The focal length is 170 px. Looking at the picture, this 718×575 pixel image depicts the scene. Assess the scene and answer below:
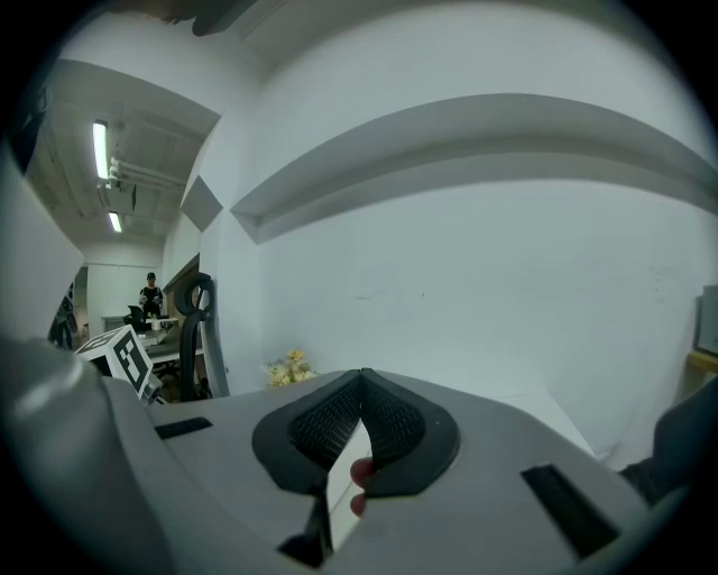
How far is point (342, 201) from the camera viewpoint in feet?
1.765

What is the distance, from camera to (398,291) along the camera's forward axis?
1.491 feet

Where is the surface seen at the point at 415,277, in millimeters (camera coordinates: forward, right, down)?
(434, 145, -24)

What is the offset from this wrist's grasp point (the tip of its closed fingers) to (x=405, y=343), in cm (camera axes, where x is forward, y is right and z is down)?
(33.6, 13.0, 10.0)

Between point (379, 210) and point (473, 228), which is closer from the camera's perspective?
point (473, 228)

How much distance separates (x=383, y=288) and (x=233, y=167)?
36.57 inches

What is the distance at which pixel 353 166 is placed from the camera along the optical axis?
1.633ft

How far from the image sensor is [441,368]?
39.8 centimetres

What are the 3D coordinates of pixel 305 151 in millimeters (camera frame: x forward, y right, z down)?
(409, -161, -401)

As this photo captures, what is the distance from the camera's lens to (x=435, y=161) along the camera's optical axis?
40.1 cm

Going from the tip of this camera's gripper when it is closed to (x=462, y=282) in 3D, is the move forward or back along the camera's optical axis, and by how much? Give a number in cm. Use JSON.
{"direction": "forward", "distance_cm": 27.5}

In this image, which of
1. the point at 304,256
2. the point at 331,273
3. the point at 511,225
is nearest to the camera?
the point at 511,225

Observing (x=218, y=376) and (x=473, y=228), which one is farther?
(x=218, y=376)

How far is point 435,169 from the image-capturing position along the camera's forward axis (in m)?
0.403

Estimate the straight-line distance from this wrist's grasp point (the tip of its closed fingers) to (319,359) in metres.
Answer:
0.532

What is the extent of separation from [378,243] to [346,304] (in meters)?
0.213

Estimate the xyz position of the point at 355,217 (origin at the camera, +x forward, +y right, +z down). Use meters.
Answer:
(0.516, -0.017, -0.221)

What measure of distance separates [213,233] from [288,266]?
459mm

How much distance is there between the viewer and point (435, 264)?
1.348ft

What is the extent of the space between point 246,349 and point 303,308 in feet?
1.286

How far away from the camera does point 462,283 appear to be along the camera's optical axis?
38.1 cm

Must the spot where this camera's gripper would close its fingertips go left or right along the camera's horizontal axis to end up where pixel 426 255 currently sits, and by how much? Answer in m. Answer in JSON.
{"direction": "right", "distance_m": 0.180}

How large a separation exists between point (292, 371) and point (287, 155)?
0.673m

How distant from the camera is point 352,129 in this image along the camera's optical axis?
0.345 meters

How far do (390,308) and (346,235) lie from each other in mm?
269

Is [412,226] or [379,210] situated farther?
[379,210]

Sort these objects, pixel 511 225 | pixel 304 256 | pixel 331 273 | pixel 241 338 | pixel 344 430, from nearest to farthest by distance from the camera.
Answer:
pixel 344 430 → pixel 511 225 → pixel 331 273 → pixel 304 256 → pixel 241 338
